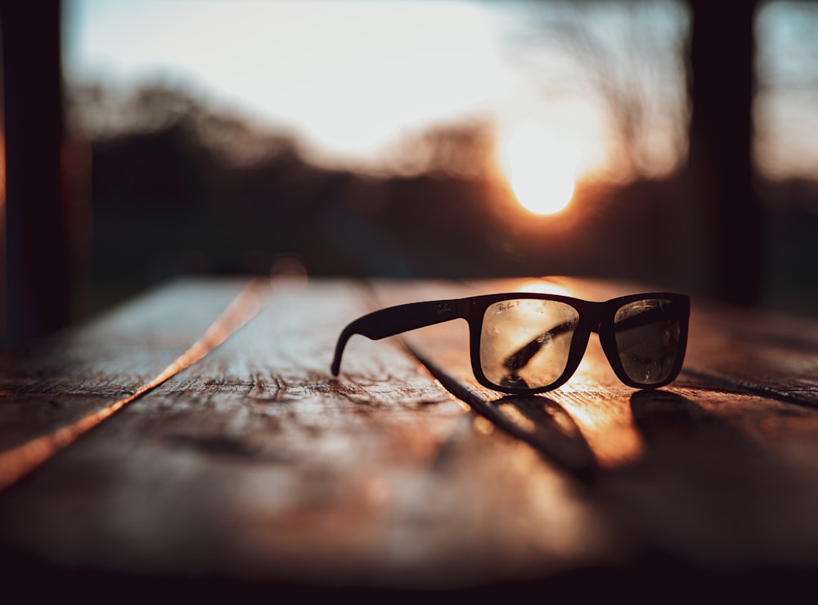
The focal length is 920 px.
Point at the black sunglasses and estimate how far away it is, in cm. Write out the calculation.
Position in the image: (548, 336)
Edges: (342, 331), (685, 338)
Span in the image = √((685 − 342)² + (338 − 331)²) = 343 px
True span ≈ 15.7 cm
Depth = focal length × true span / span in the image = 920 × 15.7 / 343 = 42.1 cm
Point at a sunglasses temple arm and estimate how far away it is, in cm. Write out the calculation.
Position in the image: (397, 323)
Edges: (335, 346), (461, 302)
Span in the image = √((461 − 335)² + (346 − 302)²) = 133 px
True span ≈ 6.2 cm
Depth = focal length × true span / span in the image = 920 × 6.2 / 133 = 42.9 cm
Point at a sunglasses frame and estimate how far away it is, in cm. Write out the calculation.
Position in the image: (483, 302)
Edges: (346, 326), (685, 333)
Span in the image = √((685 − 346)² + (333 − 326)²) = 339 px
True span ≈ 15.6 cm
Depth = focal length × true span / span in the image = 920 × 15.6 / 339 = 42.3 cm
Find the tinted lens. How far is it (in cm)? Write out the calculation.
Position in the image: (526, 342)
Edges: (483, 374), (573, 307)
Span in the image = √((573 − 483)² + (374 − 307)²) = 112 px
True span ≈ 5.0 cm
Depth = focal length × true span / span in the image = 920 × 5.0 / 112 = 41.1 cm
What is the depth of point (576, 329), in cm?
41.7
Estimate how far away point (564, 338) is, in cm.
41.5
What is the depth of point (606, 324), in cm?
42.7
